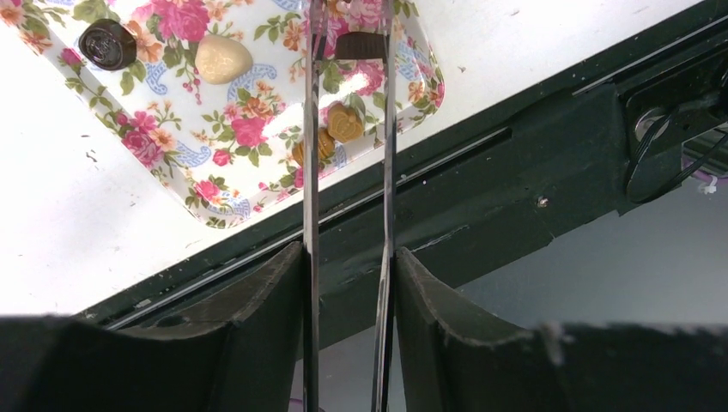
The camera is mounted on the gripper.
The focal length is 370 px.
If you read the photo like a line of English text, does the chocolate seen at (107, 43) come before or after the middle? before
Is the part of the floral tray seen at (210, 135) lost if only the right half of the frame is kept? yes
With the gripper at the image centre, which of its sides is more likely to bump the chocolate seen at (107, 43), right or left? left
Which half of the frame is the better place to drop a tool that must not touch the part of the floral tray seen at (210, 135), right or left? right
